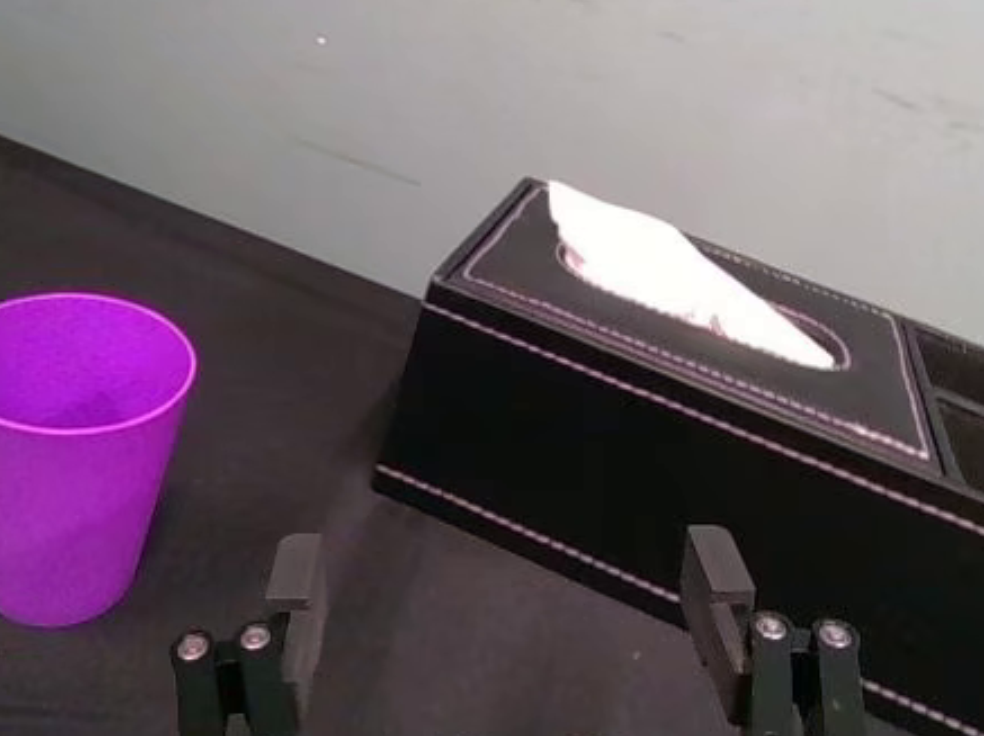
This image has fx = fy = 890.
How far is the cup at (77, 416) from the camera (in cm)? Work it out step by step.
Actual span ≈ 9.4 cm
Endpoints: (53, 294), (114, 603)
Apparent span = √((114 - 53)² + (603 - 294)²) = 315 px
Distance from the camera = focal length × actual span / apparent span = 890 × 9.4 / 315 = 26.6 cm
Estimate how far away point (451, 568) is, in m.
0.316
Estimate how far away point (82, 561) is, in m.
0.242
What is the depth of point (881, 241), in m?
0.628
